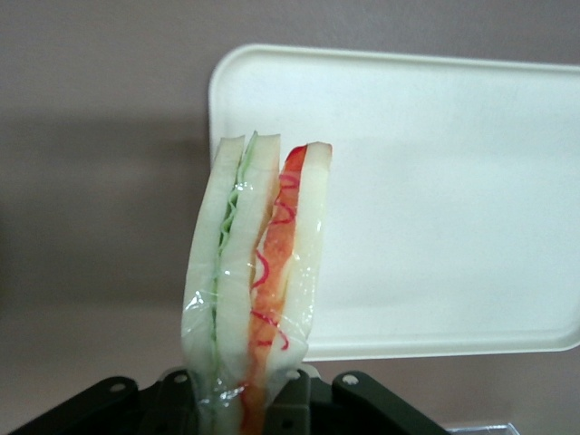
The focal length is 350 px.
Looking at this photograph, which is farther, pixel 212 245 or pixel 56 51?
pixel 56 51

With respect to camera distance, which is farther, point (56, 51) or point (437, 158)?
point (437, 158)

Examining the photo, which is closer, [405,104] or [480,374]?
[405,104]

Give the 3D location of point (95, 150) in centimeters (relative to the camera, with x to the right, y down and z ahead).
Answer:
(-14.6, -5.3, 25.9)

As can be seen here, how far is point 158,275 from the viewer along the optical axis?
298 mm

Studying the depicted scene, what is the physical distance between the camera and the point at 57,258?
0.28 meters

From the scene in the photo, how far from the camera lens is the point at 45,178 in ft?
0.86

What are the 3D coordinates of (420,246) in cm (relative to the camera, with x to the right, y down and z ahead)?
(11.4, 2.1, 31.4)

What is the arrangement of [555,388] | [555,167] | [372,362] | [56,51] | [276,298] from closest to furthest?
[276,298] → [56,51] → [555,167] → [372,362] → [555,388]

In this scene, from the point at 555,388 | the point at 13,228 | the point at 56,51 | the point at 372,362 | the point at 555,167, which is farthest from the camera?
the point at 555,388

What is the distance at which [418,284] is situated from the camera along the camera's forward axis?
328mm

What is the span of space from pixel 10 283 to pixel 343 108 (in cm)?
30.3

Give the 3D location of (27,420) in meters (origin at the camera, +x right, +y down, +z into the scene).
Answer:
(-0.253, 0.189, 0.336)

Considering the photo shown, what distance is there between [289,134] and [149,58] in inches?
4.35

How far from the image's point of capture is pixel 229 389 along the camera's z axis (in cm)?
11.8

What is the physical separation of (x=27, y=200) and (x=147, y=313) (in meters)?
0.13

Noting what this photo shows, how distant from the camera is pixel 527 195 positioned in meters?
0.31

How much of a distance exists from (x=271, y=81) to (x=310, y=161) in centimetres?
13.1

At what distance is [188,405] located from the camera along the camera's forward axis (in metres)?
0.10

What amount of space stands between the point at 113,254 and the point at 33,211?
66 millimetres

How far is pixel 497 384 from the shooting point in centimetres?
38.4

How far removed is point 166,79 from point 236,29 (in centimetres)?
6.0

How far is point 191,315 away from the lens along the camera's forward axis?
0.13 meters
